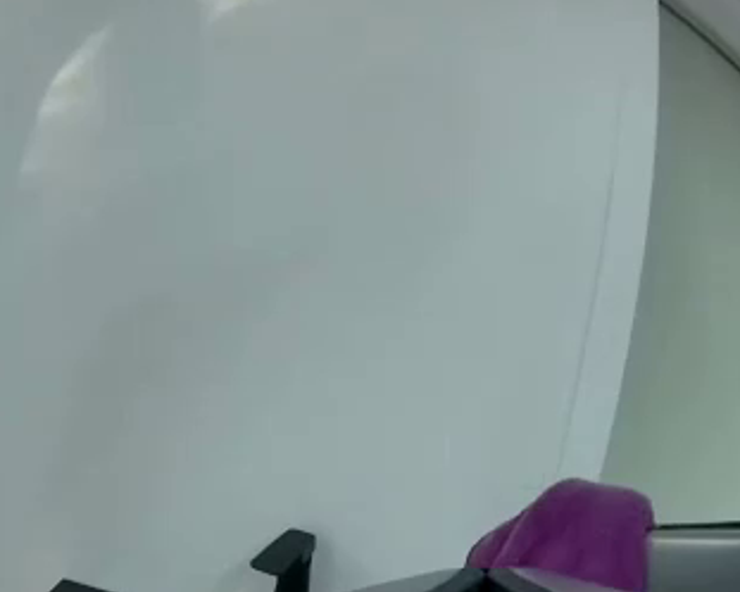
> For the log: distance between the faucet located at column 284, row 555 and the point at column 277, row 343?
27 centimeters.
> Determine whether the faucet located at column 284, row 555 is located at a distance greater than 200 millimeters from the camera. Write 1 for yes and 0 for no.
1
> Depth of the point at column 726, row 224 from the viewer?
79 centimeters.
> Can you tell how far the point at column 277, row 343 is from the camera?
49 centimeters.
